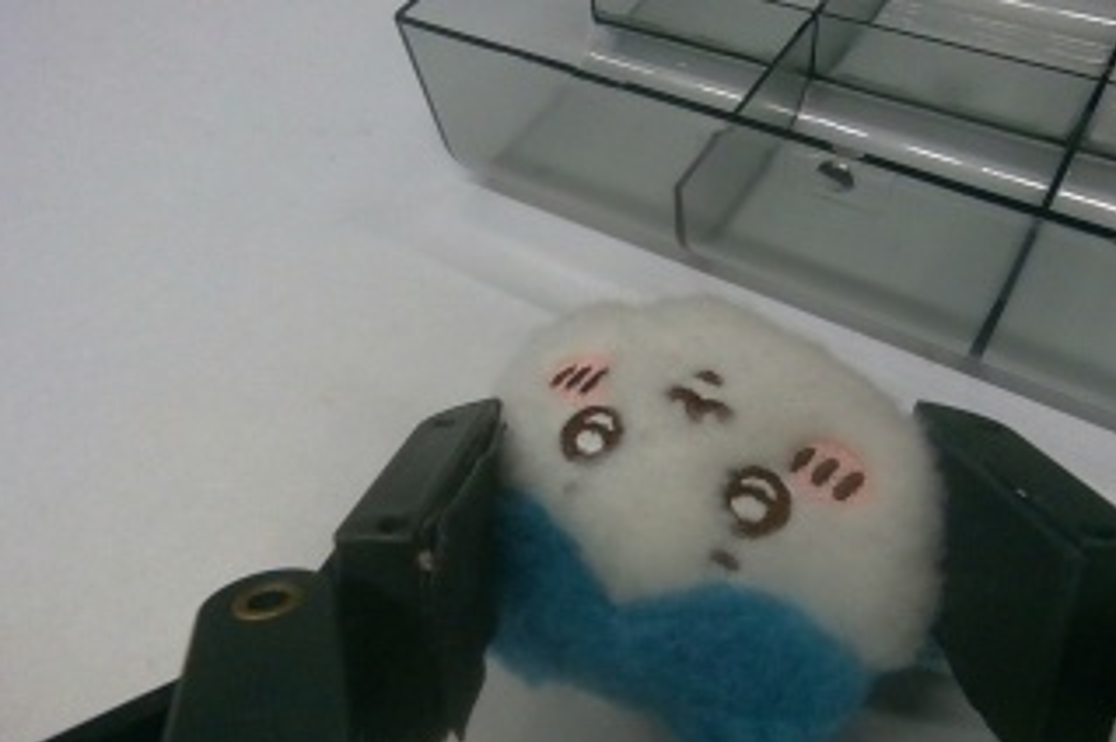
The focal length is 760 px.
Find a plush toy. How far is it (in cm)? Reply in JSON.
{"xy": [718, 516], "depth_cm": 7.2}
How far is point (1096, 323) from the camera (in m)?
0.113
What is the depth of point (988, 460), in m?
0.078
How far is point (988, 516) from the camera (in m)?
0.075
